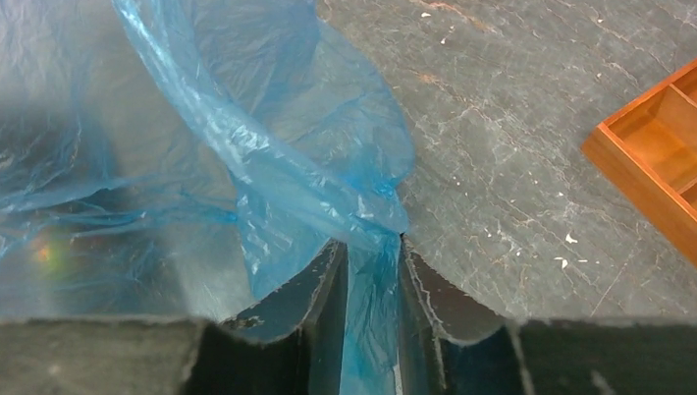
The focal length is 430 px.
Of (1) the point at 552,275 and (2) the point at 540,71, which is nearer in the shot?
(1) the point at 552,275

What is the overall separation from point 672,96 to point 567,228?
163 mm

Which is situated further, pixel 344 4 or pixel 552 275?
pixel 344 4

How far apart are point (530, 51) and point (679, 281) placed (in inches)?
11.10

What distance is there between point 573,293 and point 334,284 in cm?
33.6

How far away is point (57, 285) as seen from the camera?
442mm

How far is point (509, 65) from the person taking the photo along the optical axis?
47.0cm

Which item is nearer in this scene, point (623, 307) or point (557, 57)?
point (623, 307)

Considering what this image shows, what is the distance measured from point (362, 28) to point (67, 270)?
0.420 metres

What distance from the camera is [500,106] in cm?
45.1

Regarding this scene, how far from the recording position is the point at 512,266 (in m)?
0.387

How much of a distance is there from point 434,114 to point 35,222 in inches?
17.28

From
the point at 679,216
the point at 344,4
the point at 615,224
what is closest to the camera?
the point at 679,216

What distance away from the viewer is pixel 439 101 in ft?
1.525

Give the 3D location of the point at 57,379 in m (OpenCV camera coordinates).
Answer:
(-0.021, 0.013, 0.032)

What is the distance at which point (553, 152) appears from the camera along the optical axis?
42.3cm

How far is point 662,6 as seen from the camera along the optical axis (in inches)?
18.62

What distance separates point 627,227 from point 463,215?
0.154 meters

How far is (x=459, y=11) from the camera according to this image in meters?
0.509

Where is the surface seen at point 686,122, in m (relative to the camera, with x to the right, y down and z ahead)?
(0.328, -0.073, 0.388)

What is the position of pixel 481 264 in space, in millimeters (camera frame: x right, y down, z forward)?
(125, 63, 392)

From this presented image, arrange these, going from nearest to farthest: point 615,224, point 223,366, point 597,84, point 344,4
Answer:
point 223,366, point 615,224, point 597,84, point 344,4

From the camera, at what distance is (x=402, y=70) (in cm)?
48.7
